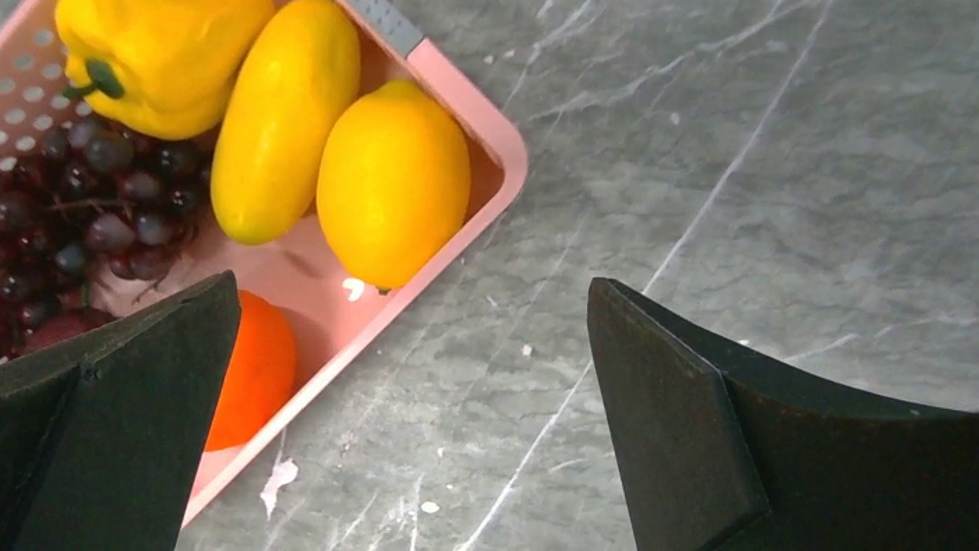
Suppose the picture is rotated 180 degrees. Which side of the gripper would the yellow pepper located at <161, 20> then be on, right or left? right
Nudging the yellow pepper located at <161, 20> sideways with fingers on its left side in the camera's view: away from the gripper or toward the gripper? toward the gripper
